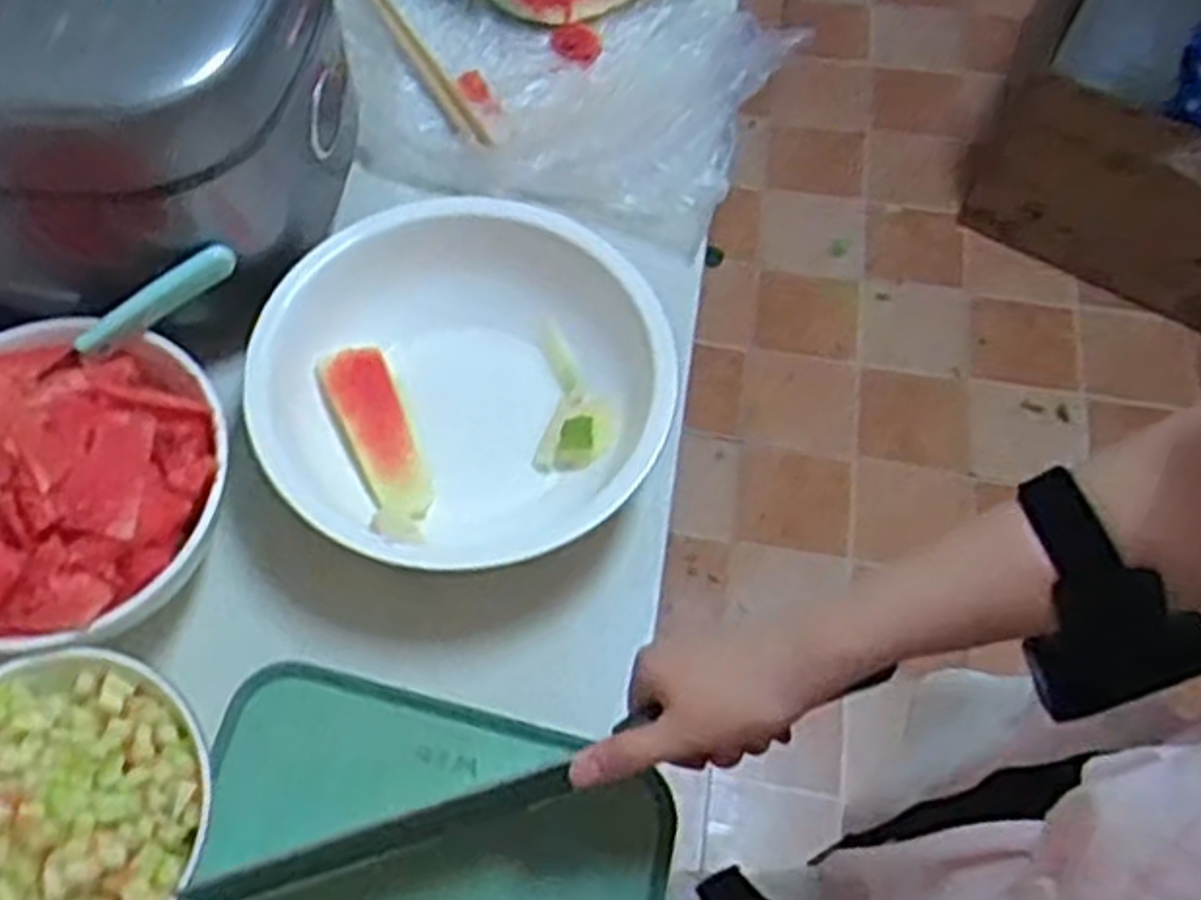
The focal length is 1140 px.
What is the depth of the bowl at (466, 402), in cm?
68.6
